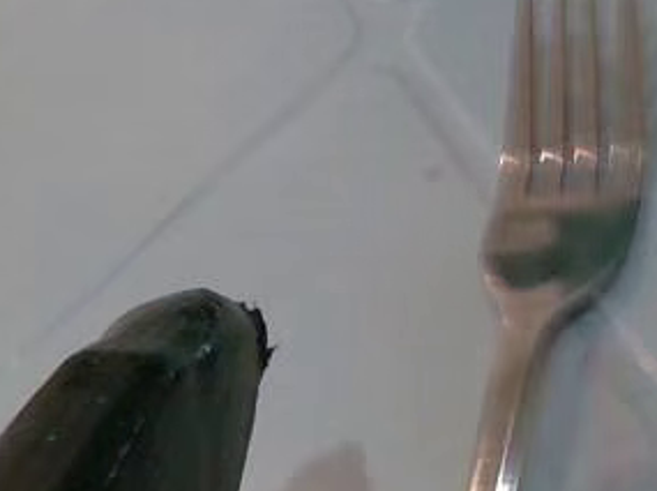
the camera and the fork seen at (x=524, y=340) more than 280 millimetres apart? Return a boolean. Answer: false
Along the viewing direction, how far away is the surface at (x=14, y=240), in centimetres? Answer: 20.3 centimetres
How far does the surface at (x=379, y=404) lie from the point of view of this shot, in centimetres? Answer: 13.4 centimetres
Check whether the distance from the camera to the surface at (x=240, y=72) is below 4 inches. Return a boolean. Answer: false
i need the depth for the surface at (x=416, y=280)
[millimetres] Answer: 142 millimetres
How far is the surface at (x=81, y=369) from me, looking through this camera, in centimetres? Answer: 8.1 centimetres
